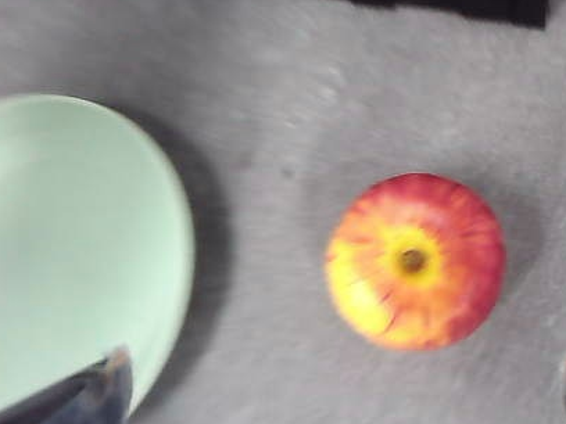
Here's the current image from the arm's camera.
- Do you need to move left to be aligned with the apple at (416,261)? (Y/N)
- N
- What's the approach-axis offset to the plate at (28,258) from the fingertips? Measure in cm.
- Approximately 19.4 cm.
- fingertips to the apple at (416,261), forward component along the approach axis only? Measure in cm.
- Close to 9.8 cm.
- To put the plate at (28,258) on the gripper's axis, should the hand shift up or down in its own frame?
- Move the gripper down.
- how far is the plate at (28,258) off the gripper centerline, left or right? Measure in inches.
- It's 6.7 in to the left.
